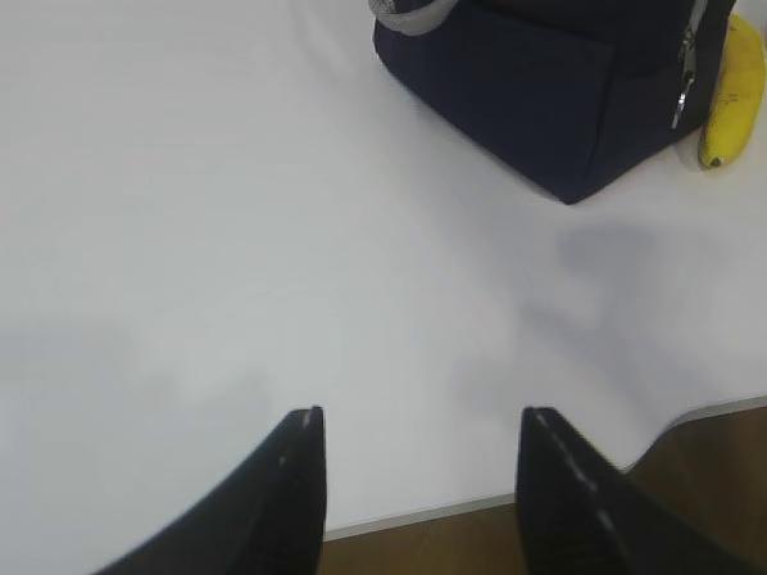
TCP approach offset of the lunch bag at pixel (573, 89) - 8 inches
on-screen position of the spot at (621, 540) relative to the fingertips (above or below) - below
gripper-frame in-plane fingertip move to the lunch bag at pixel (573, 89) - 3 inches to the right and 2 inches up
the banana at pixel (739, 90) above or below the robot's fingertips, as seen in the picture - above
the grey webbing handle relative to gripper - 0 inches to the left, 3 inches up and 10 inches forward
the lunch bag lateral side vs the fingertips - right
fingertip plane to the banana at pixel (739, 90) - 11 inches
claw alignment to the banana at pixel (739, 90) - 7 inches to the right and 2 inches up
